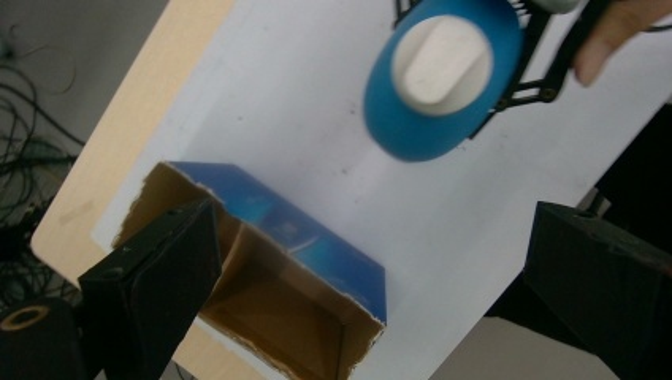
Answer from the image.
Prompt: At which pixel can you see the box, and how far away, in centimetres?
Response: x=270, y=269, 47 centimeters

Prompt: Pick the farther one: pixel x=270, y=214 or pixel x=197, y=30.
Response: Comparing pixel x=197, y=30 and pixel x=270, y=214, the more distant object is pixel x=197, y=30.

Prompt: How far is pixel x=382, y=197 from where the picture was taken? A rough figure will do.
Response: Along the camera's viewing axis, pixel x=382, y=197 is 45 centimeters out.

